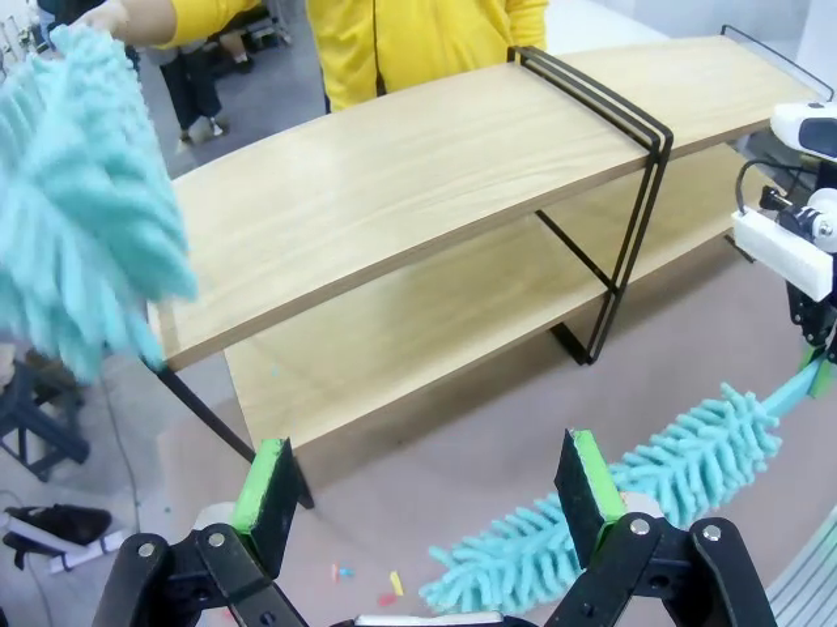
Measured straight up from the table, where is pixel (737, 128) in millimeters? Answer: approx. 338 mm
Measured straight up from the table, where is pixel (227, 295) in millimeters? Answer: approx. 344 mm
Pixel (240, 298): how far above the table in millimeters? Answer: approx. 345 mm
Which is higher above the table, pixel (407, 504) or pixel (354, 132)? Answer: pixel (354, 132)
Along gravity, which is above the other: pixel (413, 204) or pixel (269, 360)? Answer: pixel (413, 204)
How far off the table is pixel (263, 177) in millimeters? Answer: approx. 343 mm
